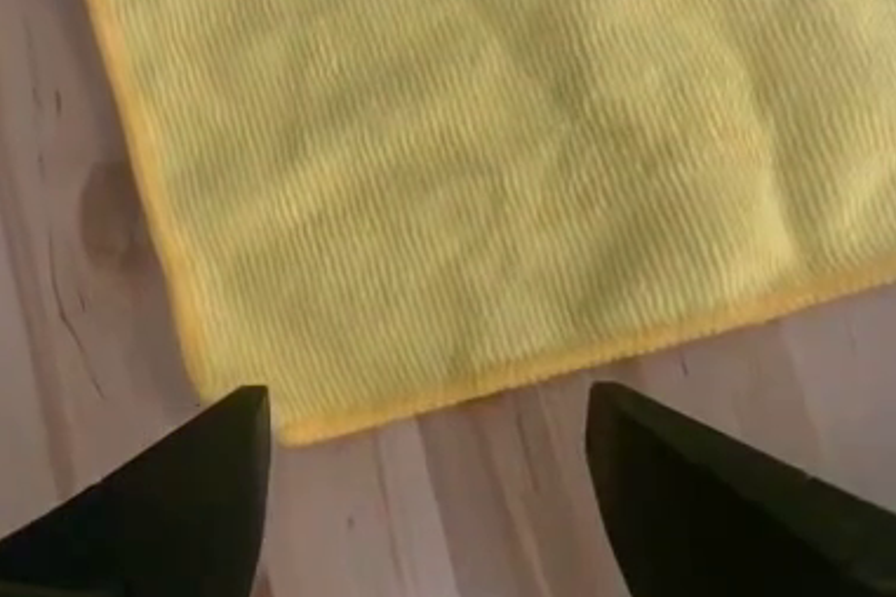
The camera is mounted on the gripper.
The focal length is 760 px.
Compute the distance along the gripper's forward axis from the finger tips to the towel seen at (x=567, y=109). Reply in plain English.
Answer:
The gripper's remaining advance to be level with the towel seen at (x=567, y=109) is 10 cm.
How far must the end effector travel sideways and vertically to aim directly at the towel seen at (x=567, y=109)? Reply in plain English.
Answer:
Aligning the claw with the towel seen at (x=567, y=109) in the gripper frame takes 4 cm to the right and 3 cm up.
